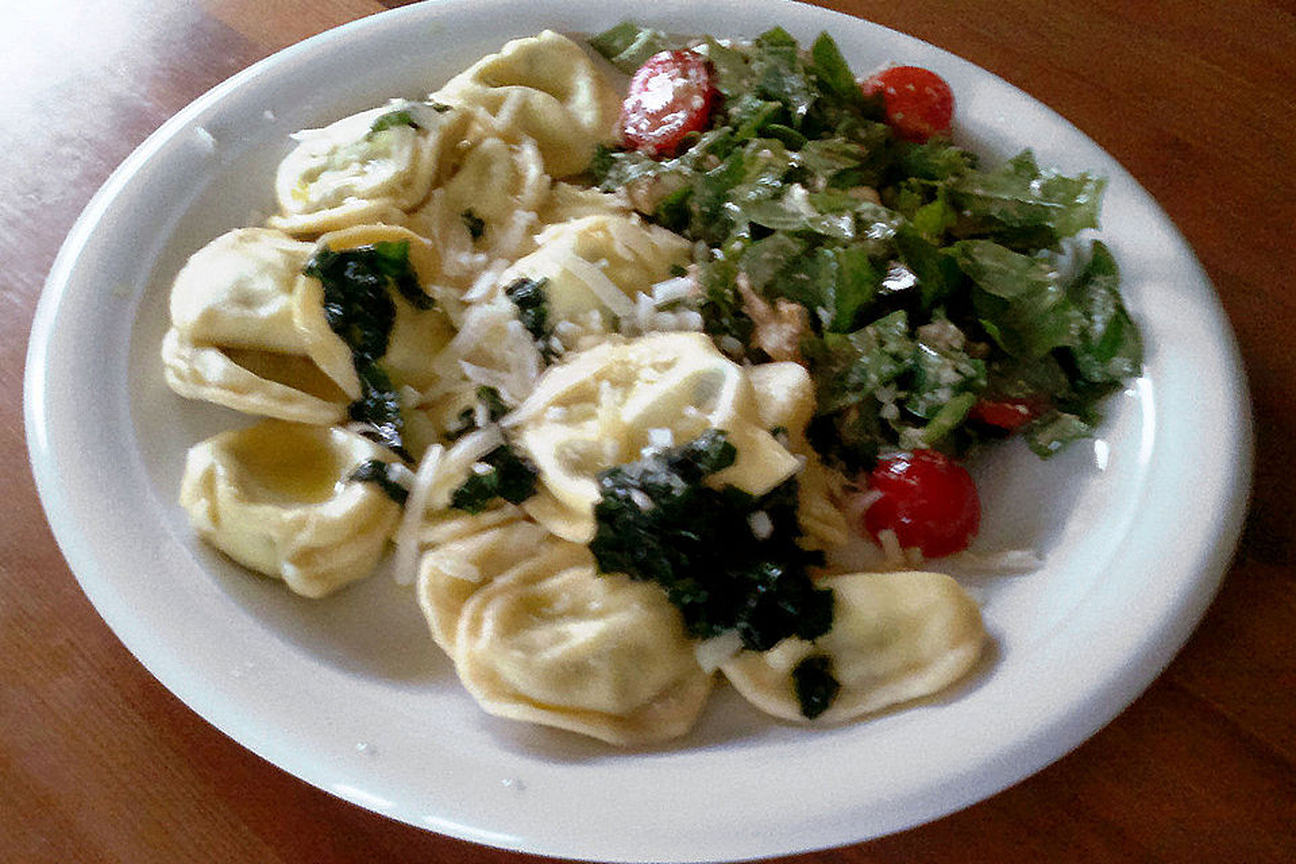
true width of the green salad at (x=875, y=250)	8.4 cm
true length of the green salad at (x=875, y=250)	14.6 cm
the tortellini at (x=631, y=412) - width	5.1 cm
width of the cherry tomato half at (x=924, y=502)	2.6 cm
